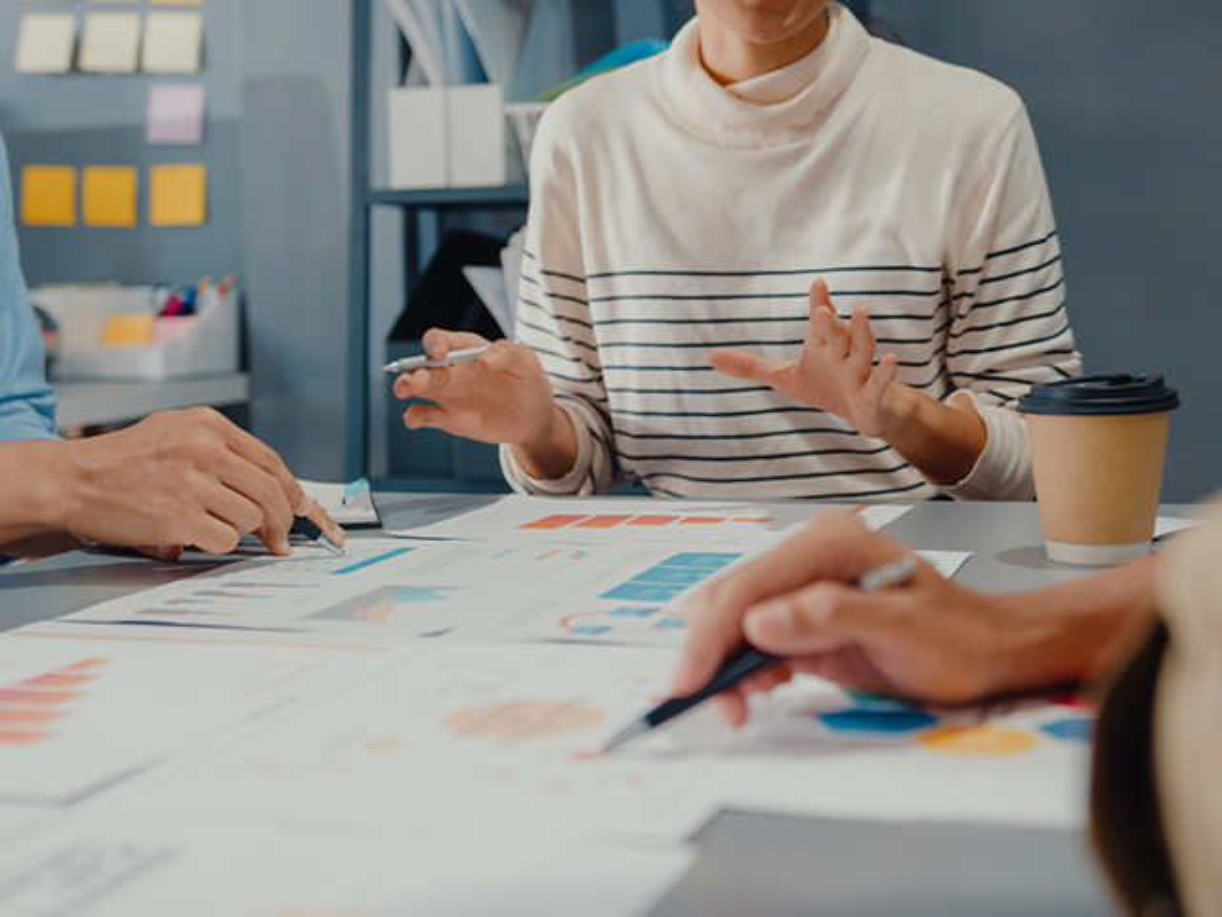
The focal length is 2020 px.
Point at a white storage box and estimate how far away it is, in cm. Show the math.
Pixel: (149, 358)
Opposite edges: (31, 298), (237, 341)
Span in the image = sqrt((237 - 31)^2 + (341 - 298)^2) = 210 px
Physical span ≈ 23.6 cm
Distance = focal length * physical span / span in the image = 2020 * 23.6 / 210 = 227.0 cm
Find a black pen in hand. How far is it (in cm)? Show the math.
Pixel: (753, 661)
Opposite edges: (604, 749), (913, 558)
Span in the image = sqrt((913 - 604)^2 + (749 - 558)^2) = 363 px
Physical span ≈ 13.6 cm
Distance = focal length * physical span / span in the image = 2020 * 13.6 / 363 = 75.7 cm
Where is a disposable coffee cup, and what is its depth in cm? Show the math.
Pixel: (1098, 463)
Opposite edges: (1091, 564), (1106, 375)
Span in the image = sqrt((1106 - 1091)^2 + (564 - 375)^2) = 190 px
Physical span ≈ 9.5 cm
Distance = focal length * physical span / span in the image = 2020 * 9.5 / 190 = 101.0 cm
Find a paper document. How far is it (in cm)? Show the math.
Pixel: (638, 522)
Opposite edges: (390, 533), (905, 511)
Span in the image = sqrt((905 - 390)^2 + (533 - 511)^2) = 515 px
Physical span ≈ 30.2 cm
Distance = focal length * physical span / span in the image = 2020 * 30.2 / 515 = 118.5 cm
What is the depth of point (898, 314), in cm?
145.9
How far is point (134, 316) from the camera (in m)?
2.276
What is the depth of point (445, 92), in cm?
203.6
